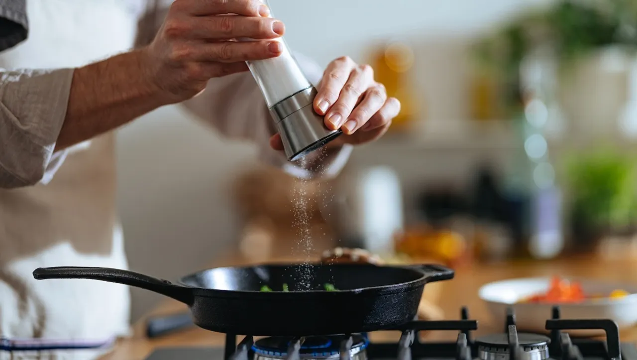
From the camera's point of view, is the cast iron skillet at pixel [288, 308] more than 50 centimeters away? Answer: Yes.
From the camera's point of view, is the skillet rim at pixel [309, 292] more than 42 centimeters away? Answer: Yes.
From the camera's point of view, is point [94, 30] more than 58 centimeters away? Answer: Yes.
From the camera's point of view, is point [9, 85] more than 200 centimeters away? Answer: No.
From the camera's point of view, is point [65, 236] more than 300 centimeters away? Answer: No.
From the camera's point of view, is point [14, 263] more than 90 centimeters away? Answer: Yes.
